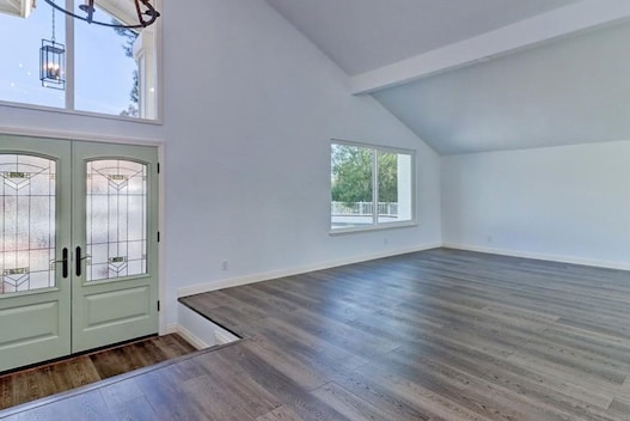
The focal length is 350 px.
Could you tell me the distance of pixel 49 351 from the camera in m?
3.58

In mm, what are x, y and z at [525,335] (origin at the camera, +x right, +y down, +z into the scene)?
(1954, 1154, 3192)

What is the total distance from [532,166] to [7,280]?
8164 millimetres

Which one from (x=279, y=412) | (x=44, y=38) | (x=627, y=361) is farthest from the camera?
(x=44, y=38)

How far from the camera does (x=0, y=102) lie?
3271 millimetres

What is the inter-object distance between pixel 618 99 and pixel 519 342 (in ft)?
13.7

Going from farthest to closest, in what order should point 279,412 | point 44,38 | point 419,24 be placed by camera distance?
point 419,24 → point 44,38 → point 279,412

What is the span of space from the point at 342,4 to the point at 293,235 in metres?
3.42

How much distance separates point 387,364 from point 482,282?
9.99 feet

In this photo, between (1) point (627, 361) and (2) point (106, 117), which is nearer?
(1) point (627, 361)

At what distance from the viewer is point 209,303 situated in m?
4.16

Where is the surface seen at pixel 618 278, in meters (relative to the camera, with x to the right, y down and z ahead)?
(4.70, 1.04, 5.25)

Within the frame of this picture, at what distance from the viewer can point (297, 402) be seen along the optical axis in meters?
2.26

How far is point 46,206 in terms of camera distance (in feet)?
11.5

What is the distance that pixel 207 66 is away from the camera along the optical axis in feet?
14.9

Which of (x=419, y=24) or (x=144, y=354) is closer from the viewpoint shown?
(x=144, y=354)

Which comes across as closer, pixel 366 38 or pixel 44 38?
pixel 44 38

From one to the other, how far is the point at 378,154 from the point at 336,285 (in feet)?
10.3

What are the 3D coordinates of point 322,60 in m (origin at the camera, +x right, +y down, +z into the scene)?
(0.13, -2.55, 5.78)

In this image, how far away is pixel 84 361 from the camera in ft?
11.9

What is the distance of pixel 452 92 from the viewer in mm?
5836

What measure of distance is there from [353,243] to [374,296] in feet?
6.61

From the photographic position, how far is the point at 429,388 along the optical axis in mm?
2363
